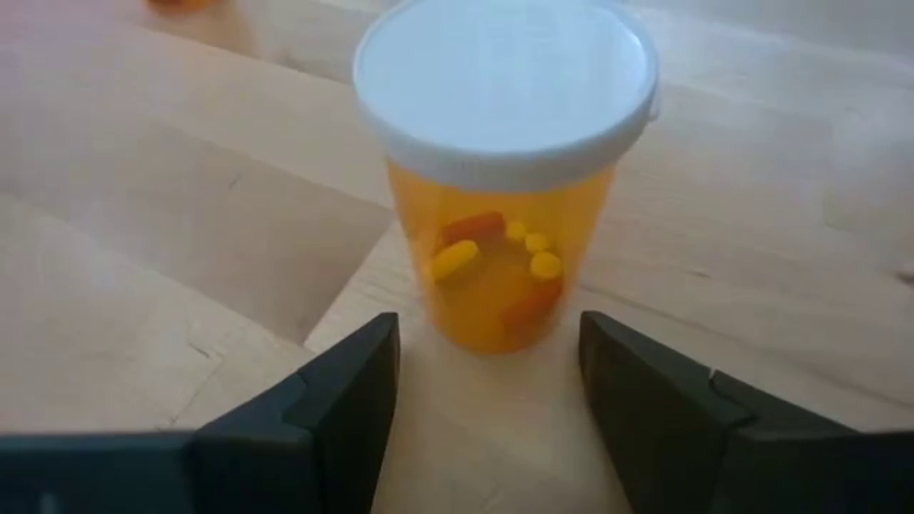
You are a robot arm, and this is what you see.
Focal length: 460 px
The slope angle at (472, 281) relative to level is 87°.
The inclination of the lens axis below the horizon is 54°.
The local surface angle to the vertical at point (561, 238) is 4°.
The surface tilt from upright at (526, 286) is 4°.
